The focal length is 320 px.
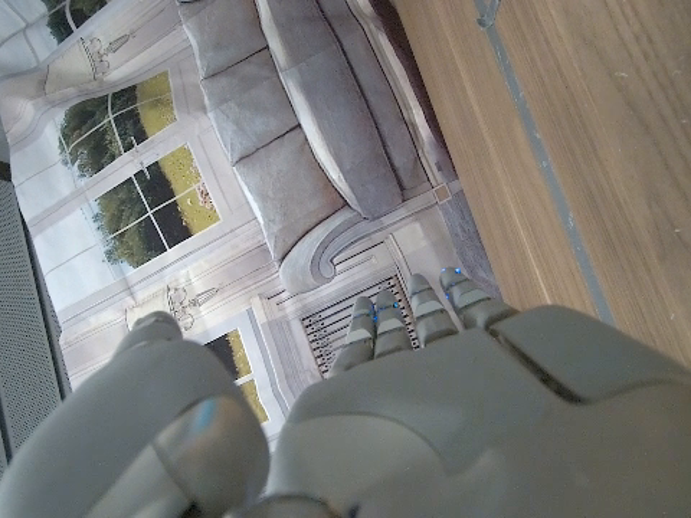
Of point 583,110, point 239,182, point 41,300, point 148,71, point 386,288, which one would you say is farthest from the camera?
point 41,300

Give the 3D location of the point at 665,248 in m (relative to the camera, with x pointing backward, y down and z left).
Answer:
(-0.185, -0.005, -0.180)

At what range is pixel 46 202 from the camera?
0.662 m

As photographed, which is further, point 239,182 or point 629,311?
point 239,182

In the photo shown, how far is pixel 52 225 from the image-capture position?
65.3cm

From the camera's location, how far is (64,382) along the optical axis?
3.649 feet

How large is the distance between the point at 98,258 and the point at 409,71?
2.264ft

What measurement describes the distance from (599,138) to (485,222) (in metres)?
0.283

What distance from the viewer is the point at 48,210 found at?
65.8cm

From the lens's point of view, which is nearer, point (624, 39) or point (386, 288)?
point (624, 39)

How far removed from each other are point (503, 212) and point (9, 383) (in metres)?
1.465

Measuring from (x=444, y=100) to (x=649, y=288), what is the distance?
1.217ft

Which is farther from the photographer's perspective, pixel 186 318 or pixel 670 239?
pixel 186 318

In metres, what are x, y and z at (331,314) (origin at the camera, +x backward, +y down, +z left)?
(-0.557, 0.090, 0.024)

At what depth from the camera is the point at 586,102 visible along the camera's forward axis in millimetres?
209

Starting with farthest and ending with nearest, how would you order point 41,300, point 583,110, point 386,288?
point 41,300
point 386,288
point 583,110

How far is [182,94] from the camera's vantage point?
2.080 feet

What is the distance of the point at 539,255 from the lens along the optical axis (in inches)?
13.56

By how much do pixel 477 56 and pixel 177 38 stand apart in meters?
0.652

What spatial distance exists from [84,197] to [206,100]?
1.028 ft

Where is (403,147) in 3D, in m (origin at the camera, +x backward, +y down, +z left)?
(-0.571, -0.180, -0.102)

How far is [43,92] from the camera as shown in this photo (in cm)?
69.1

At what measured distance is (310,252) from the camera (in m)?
0.575
